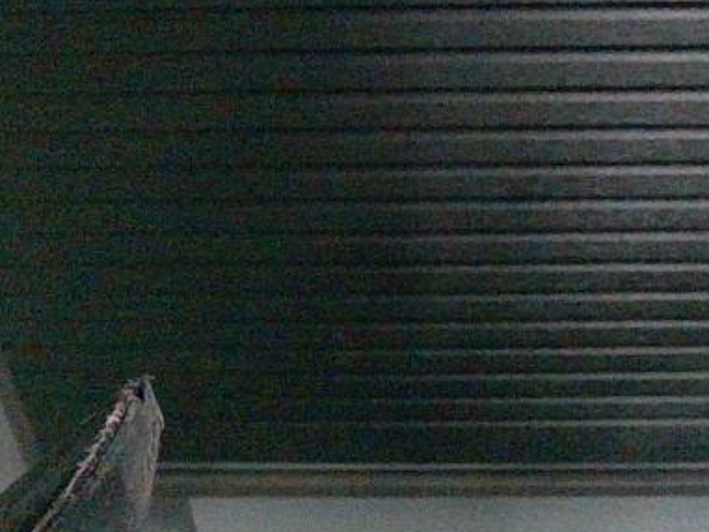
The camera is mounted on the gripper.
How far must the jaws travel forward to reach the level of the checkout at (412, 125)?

Something like 31.2cm.

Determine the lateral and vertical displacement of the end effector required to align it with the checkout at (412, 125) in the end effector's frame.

The gripper should go 0.4cm right and 9.1cm down.

